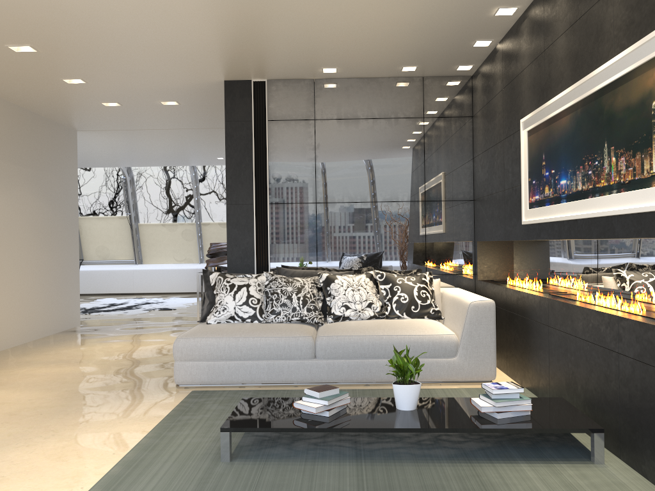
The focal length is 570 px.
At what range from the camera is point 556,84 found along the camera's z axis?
3705 millimetres

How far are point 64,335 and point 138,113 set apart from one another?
3098 mm

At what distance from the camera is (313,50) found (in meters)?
5.10

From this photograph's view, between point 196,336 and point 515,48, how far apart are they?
3459mm

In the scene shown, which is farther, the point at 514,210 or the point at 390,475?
the point at 514,210

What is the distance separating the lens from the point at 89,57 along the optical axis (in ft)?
17.1

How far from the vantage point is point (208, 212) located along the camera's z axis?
13.8 m

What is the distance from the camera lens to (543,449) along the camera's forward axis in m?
3.11

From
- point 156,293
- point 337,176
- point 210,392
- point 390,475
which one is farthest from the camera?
point 156,293

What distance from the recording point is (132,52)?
5.09 metres

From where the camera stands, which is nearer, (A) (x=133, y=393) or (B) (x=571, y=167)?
(B) (x=571, y=167)

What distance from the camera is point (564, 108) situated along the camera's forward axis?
11.6 feet

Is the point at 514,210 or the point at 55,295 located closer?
the point at 514,210

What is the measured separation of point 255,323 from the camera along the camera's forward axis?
508cm

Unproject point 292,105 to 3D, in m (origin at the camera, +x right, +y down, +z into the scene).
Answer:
(-0.37, -1.47, 5.97)

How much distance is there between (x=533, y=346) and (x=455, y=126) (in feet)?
8.67

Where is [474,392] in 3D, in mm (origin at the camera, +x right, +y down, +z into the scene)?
(1116, 1116, 4293)

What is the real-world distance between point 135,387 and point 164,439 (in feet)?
4.79

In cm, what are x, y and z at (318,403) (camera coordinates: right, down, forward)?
(-5, 89, 319)

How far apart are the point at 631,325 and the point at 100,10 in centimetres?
405

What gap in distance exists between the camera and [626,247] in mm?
3576

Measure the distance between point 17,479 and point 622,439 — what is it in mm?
3078

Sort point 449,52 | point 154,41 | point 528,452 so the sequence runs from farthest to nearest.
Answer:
point 449,52
point 154,41
point 528,452
